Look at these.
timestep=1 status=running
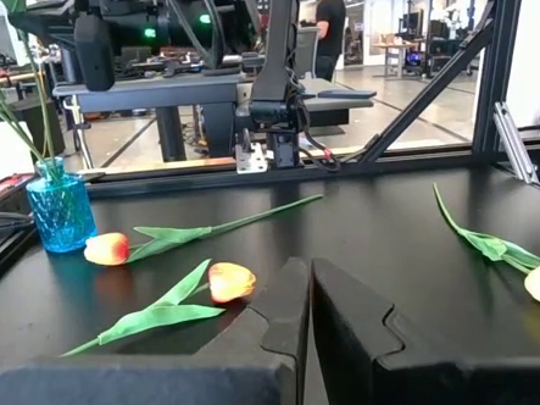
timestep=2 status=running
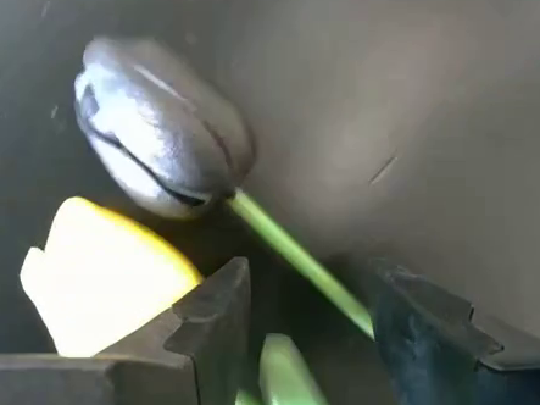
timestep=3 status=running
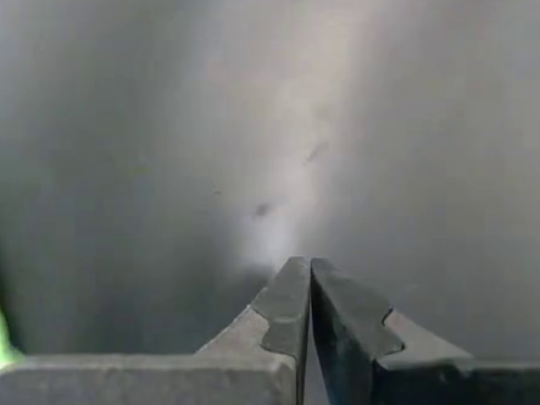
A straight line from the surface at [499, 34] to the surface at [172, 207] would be 16.2 cm long.
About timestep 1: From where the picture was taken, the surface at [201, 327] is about 33.5 cm away.
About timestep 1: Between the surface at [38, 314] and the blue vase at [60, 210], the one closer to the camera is the surface at [38, 314].
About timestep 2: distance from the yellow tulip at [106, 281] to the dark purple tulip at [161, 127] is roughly 3.8 cm
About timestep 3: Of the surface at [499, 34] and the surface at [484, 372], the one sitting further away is the surface at [499, 34].
